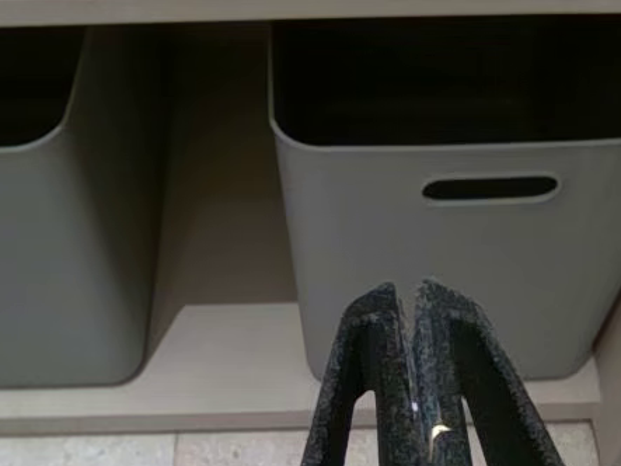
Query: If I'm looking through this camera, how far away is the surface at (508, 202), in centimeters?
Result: 55.2 cm.
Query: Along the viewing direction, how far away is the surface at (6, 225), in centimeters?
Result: 57.5 cm.
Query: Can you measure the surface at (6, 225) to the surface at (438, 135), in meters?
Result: 0.419 m.
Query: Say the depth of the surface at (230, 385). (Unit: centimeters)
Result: 76.9 cm.
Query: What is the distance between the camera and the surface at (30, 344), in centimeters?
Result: 69.7 cm.
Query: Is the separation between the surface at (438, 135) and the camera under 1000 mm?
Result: Yes.
